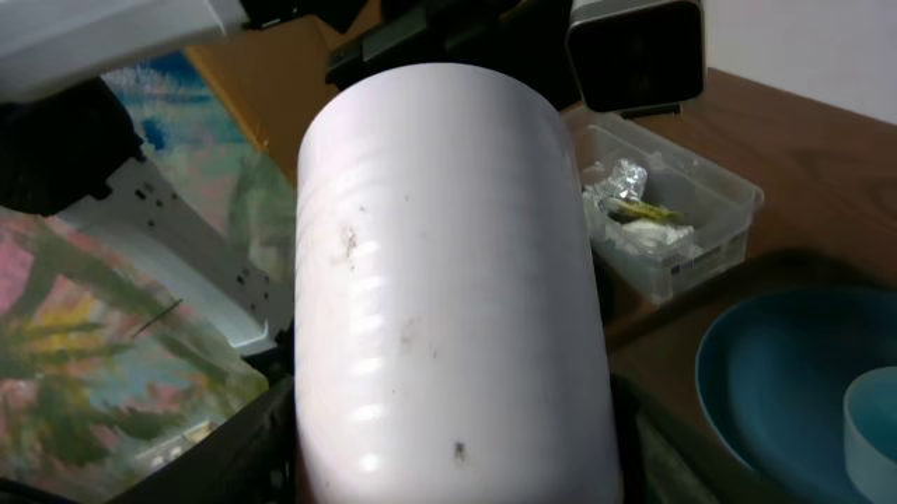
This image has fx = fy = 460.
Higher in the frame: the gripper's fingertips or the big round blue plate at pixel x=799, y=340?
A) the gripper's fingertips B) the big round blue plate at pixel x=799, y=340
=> B
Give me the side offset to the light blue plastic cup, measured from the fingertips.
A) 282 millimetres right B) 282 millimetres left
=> A
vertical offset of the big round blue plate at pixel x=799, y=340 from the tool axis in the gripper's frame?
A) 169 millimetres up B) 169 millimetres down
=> B
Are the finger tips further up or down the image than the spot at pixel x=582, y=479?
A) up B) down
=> A
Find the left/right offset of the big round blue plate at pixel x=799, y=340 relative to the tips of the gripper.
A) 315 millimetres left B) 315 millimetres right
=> B
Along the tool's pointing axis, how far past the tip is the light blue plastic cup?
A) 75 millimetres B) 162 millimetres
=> B
